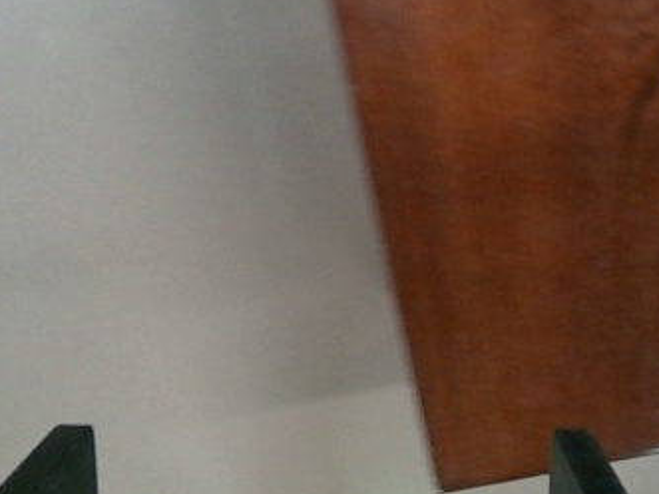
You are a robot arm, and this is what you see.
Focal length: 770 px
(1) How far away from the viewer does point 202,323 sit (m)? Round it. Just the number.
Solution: 0.64
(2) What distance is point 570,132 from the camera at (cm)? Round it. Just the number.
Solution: 35
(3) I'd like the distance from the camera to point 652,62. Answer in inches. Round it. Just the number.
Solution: 13
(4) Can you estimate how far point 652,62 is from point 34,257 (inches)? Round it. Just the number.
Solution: 19
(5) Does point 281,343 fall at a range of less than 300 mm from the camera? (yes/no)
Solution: No.
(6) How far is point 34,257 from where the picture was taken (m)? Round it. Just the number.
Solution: 0.62
